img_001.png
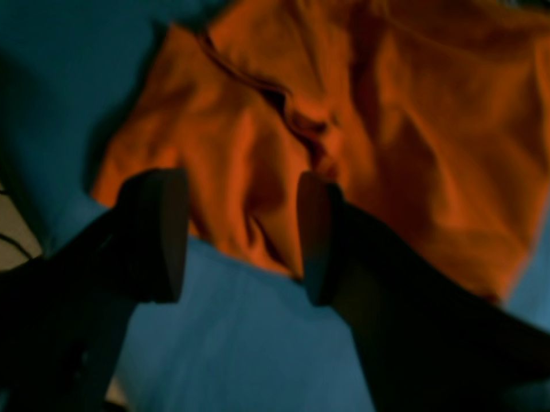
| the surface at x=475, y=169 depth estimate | 27.6 cm |
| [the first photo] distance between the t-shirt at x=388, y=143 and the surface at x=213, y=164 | 13.8 cm |
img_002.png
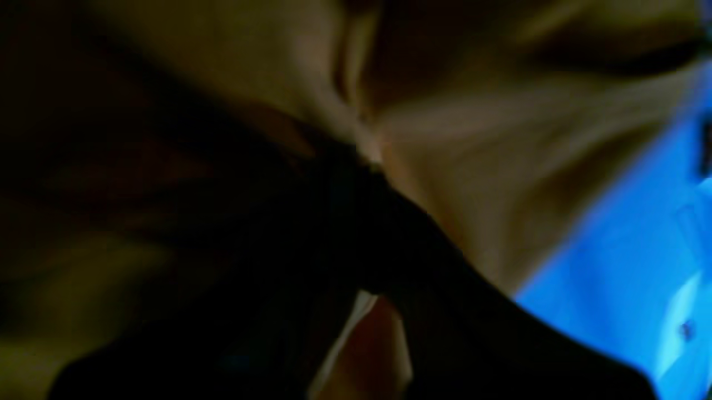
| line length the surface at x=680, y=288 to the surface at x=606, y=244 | 23.5 cm |
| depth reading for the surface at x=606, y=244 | 23.8 cm |
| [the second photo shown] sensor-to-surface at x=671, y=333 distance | 37.7 cm |
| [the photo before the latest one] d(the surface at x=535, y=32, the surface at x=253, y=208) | 27.9 cm |
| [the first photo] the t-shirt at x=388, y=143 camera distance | 25.4 cm |
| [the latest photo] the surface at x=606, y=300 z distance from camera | 27.6 cm |
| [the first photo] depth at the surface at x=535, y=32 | 28.1 cm |
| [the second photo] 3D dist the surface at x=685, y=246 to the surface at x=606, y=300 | 15.8 cm |
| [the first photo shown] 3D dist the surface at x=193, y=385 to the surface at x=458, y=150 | 26.9 cm |
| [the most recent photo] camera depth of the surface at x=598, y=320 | 27.9 cm |
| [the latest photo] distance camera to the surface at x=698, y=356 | 44.9 cm |
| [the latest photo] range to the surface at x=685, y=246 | 33.6 cm |
